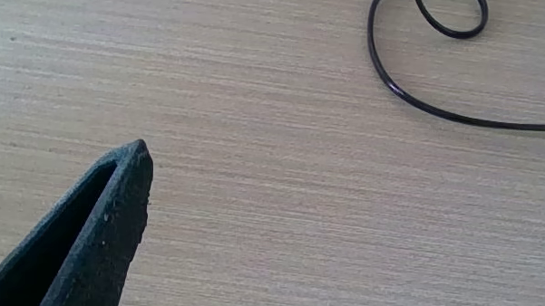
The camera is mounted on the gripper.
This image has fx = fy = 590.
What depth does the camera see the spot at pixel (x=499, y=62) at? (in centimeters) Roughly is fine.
33cm.
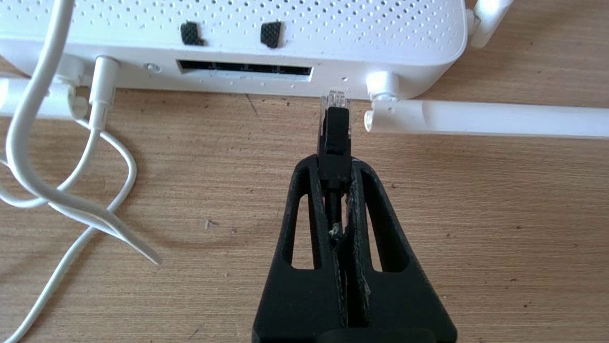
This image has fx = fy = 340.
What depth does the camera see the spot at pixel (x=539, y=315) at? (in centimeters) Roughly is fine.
15cm.
